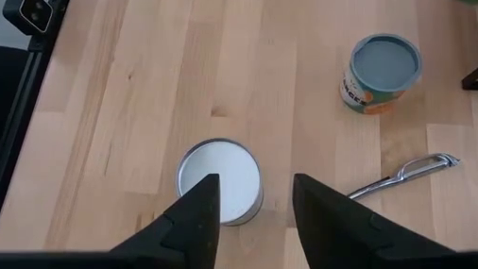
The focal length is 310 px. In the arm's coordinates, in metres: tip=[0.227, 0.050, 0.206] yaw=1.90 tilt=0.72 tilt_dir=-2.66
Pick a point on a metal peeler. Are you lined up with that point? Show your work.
Metal peeler: at (442, 161)
Going straight down, the gripper lands at: (264, 232)
Offset right in the image ≈ 0.182 m
Offset up in the image ≈ 0.066 m
Image right, in the arm's axes = (cos(yaw), sin(yaw)) = (cos(1.90), sin(1.90)) = (-0.323, 0.946)
Image up, in the arm's axes = (-sin(yaw), cos(yaw)) = (-0.946, -0.323)
Move = offset right · image right + offset up · image up = 0.182 · (-0.323, 0.946) + 0.066 · (-0.946, -0.323) = (-0.121, 0.151) m
New position = tip + move = (0.227, 0.050) + (-0.121, 0.151) = (0.106, 0.201) m
Distance to move = √((-0.121)² + 0.151²) = 0.193 m
Lined up (within 0.02 m)? 0.193 ≥ 0.02, so no
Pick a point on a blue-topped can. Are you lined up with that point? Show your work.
Blue-topped can: at (385, 64)
Going straight down, the gripper lands at: (264, 232)
Offset right in the image ≈ 0.126 m
Offset up in the image ≈ 0.153 m
Image right, in the arm's axes = (cos(yaw), sin(yaw)) = (cos(1.90), sin(1.90)) = (-0.323, 0.946)
Image up, in the arm's axes = (-sin(yaw), cos(yaw)) = (-0.946, -0.323)
Move = offset right · image right + offset up · image up = 0.126 · (-0.323, 0.946) + 0.153 · (-0.946, -0.323) = (-0.185, 0.070) m
New position = tip + move = (0.227, 0.050) + (-0.185, 0.070) = (0.042, 0.120) m
Distance to move = √((-0.185)² + 0.070²) = 0.198 m
Lined up (within 0.02 m)? 0.198 ≥ 0.02, so no
